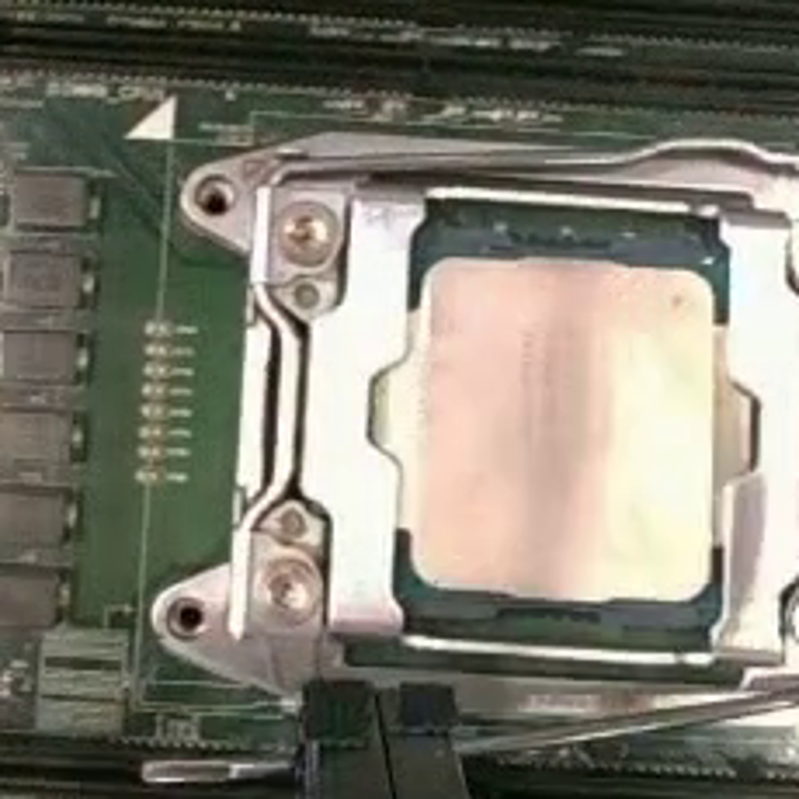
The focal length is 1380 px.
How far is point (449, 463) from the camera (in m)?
0.176
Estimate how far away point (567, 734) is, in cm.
17.8
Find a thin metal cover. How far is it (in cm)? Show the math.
Position in the image: (567, 369)
Edges: (543, 599), (556, 259)
Apparent span = sqrt((556 - 543)**2 + (599 - 259)**2) = 340 px
Real span ~ 4.3 cm
Distance from the camera = focal length * real span / apparent span = 1380 * 4.3 / 340 = 17.5 cm
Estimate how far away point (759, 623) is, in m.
0.175
